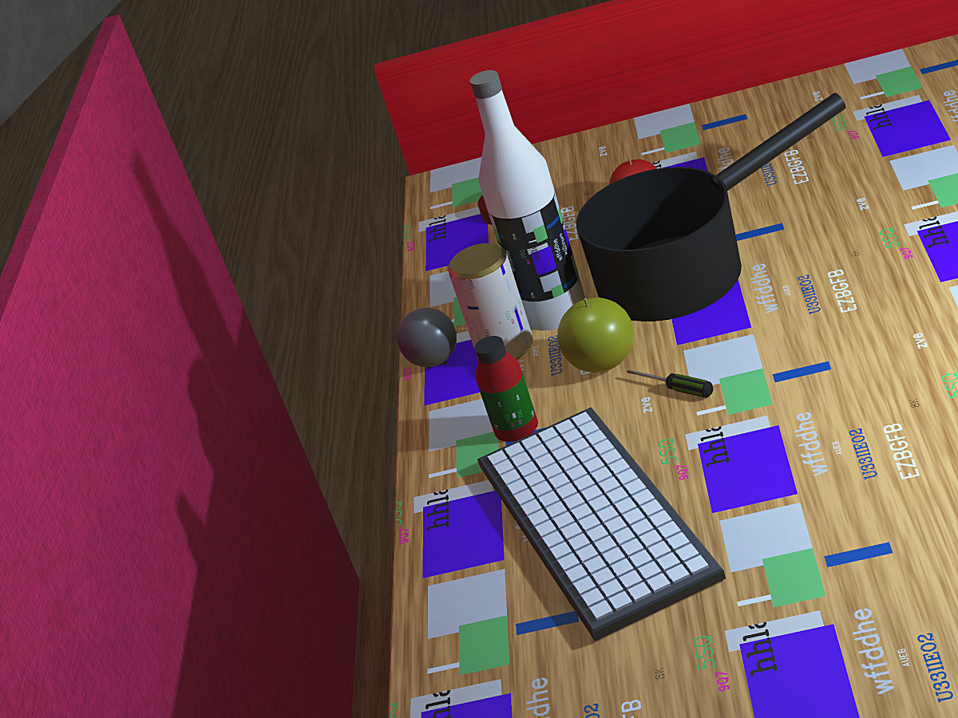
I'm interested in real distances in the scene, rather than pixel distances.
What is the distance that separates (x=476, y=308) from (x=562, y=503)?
29.5 centimetres

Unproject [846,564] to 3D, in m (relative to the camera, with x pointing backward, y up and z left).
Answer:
(-1.496, -0.179, -0.321)

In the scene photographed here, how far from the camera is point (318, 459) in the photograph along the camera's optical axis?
304.2 centimetres

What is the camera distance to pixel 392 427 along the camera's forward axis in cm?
306.1

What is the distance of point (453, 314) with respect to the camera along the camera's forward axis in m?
2.003

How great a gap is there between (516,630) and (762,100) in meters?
0.952

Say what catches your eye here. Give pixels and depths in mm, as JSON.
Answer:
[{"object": "keyboard", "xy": [599, 523], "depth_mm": 1604}, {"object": "bottle", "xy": [524, 211], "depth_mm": 1835}]

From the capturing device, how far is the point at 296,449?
255.0cm

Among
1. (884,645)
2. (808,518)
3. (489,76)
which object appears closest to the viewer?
(884,645)

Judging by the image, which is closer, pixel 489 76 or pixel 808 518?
pixel 808 518

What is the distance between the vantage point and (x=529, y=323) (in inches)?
76.01

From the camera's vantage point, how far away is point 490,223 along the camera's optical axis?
7.052 ft

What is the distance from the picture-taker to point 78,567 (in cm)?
164.0

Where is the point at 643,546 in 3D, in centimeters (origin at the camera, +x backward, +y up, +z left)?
(-156.7, -17.1, -15.0)

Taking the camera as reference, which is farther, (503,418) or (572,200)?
(572,200)

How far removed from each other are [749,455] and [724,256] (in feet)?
0.967

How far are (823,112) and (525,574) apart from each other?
66.2 centimetres

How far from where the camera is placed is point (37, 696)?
1.486 metres
